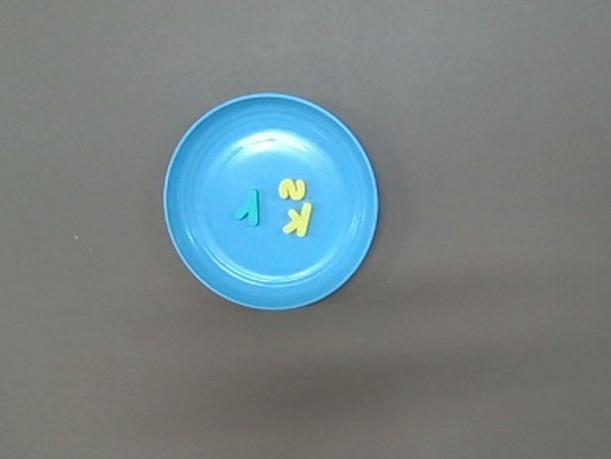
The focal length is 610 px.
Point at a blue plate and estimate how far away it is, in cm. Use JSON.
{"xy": [272, 190], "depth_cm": 57.4}
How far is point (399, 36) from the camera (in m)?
0.542
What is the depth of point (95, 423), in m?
0.648
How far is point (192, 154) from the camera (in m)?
0.561
